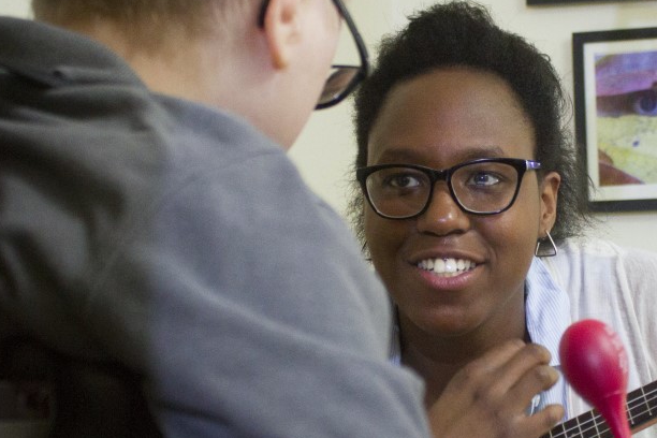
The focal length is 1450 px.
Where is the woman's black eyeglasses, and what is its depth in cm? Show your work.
Pixel: (460, 179)
Endpoints: (363, 189), (539, 168)
Size in the image = √((539 - 363)² + (189 - 168)²) = 177 px
True size ≈ 14.3 cm
Depth = focal length × true size / size in the image = 1450 × 14.3 / 177 = 117.1 cm
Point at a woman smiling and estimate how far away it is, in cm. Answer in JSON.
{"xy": [530, 281], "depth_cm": 122.2}
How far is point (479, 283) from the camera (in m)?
1.162
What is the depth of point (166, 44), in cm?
72.7
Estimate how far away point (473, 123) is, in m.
1.173
